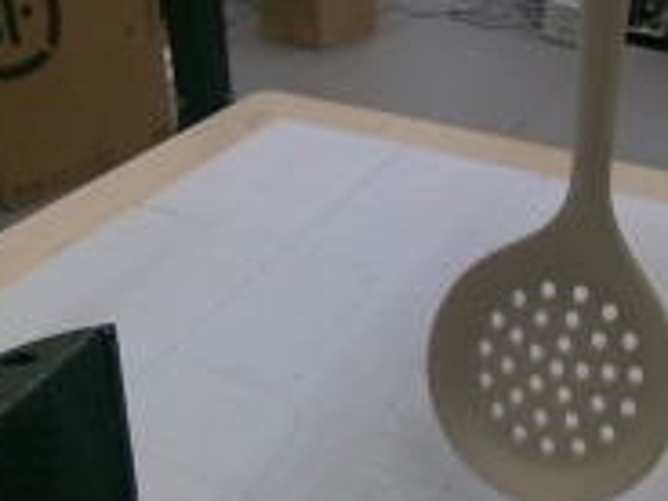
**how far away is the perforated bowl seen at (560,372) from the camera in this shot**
about 11.2 inches

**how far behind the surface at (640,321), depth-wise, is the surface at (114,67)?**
about 70.0 inches

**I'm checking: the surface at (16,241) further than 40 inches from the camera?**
no

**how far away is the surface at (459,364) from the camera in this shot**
about 12.0 inches

